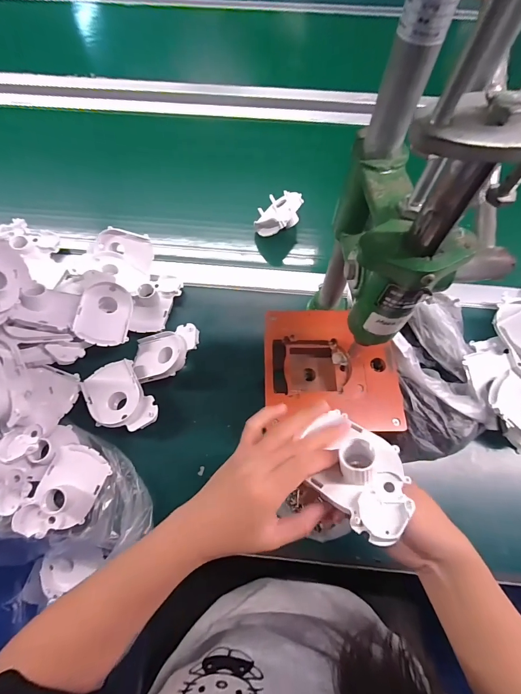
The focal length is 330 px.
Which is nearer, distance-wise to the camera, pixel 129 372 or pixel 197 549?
pixel 197 549

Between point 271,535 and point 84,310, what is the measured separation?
1.145 feet

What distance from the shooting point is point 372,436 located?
0.27 m

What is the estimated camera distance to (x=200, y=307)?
0.50m

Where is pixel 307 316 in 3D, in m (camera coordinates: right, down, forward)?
(0.060, -0.039, 0.414)

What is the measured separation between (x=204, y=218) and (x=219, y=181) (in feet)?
0.68

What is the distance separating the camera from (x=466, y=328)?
528 mm

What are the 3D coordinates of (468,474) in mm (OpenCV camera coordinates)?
(251, 154, 396)

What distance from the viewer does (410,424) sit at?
385mm

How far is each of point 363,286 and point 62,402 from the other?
37.7cm

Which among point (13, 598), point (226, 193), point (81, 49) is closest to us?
point (13, 598)

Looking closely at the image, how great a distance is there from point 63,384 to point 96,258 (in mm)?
191

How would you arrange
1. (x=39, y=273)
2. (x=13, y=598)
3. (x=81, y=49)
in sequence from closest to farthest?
(x=39, y=273) < (x=13, y=598) < (x=81, y=49)

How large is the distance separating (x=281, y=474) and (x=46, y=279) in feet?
1.50

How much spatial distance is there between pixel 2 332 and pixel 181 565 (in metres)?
0.35

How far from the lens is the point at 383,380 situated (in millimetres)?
373

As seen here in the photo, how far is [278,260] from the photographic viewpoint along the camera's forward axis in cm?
58.7

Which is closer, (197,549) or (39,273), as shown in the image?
(197,549)

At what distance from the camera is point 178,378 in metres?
0.43

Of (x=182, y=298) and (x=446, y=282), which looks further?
(x=182, y=298)

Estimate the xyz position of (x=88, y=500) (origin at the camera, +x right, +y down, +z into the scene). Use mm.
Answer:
(-195, 174, 370)

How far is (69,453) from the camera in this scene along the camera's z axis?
1.242ft

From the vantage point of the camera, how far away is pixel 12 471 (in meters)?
0.37
